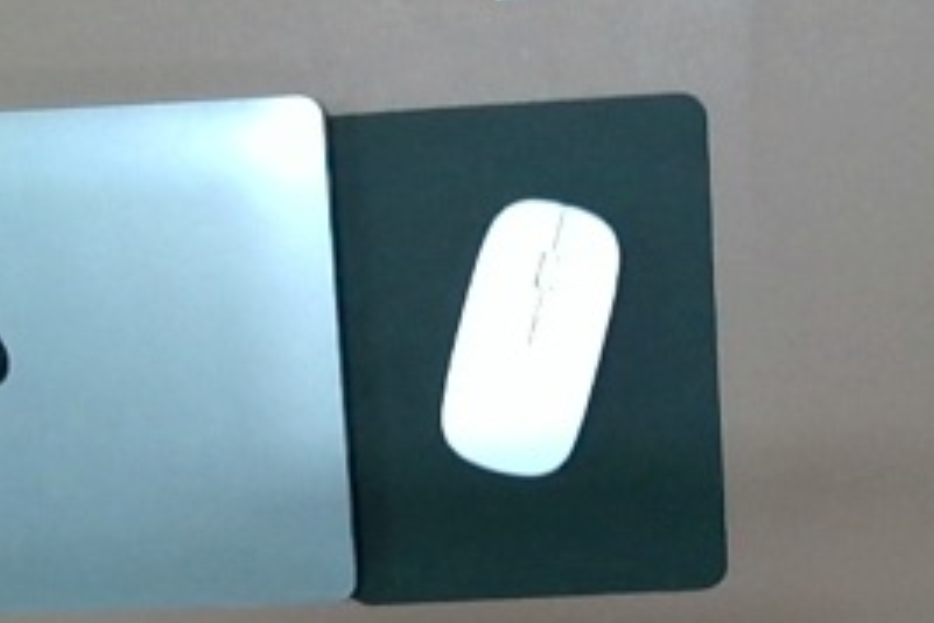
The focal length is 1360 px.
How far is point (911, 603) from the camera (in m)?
0.576
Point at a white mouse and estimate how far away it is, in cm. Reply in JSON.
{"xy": [543, 281], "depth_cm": 55.6}
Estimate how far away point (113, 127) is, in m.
0.542
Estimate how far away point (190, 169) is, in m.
0.544
